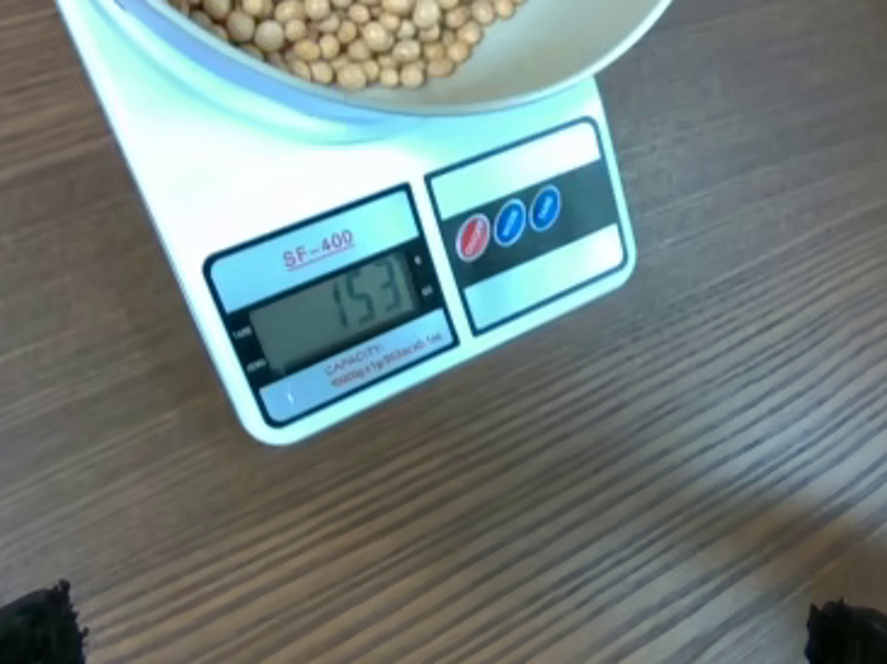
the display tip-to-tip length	0.049m
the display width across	0.021m
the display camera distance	0.238m
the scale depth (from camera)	0.243m
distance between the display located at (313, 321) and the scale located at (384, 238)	0.033m
